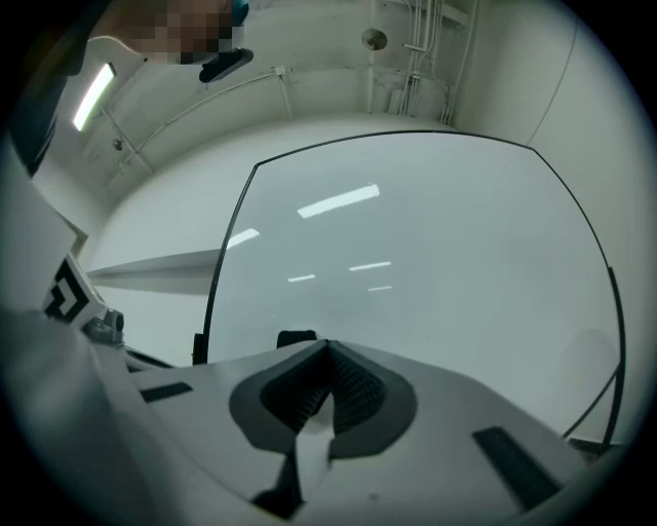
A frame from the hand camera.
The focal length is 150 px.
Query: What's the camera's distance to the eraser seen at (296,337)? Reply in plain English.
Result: Roughly 0.216 m.
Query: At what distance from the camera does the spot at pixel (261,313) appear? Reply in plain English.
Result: 0.253 m, roughly.
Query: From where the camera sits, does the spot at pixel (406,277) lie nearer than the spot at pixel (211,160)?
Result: yes
